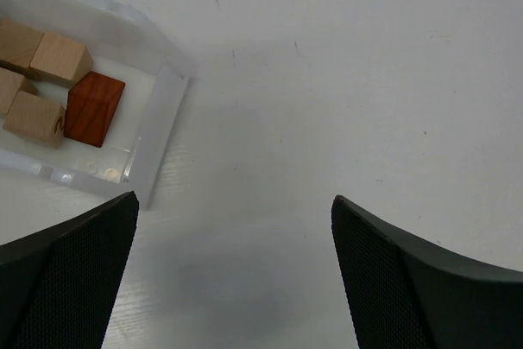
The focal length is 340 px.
[request] Which side of the image centre has room free of the tan block at pixel x=34, y=117, left or right?
[reply] Right.
[request] If a tag for the gripper must sit beside it facing the dark brown block at pixel x=92, y=102, should it go on the gripper's right or left side?
[reply] Left.
[request] Someone sees this photo reflected in a mirror. Which half, right or left, should they look at to find the dark brown block at pixel x=92, y=102?
[reply] Right.
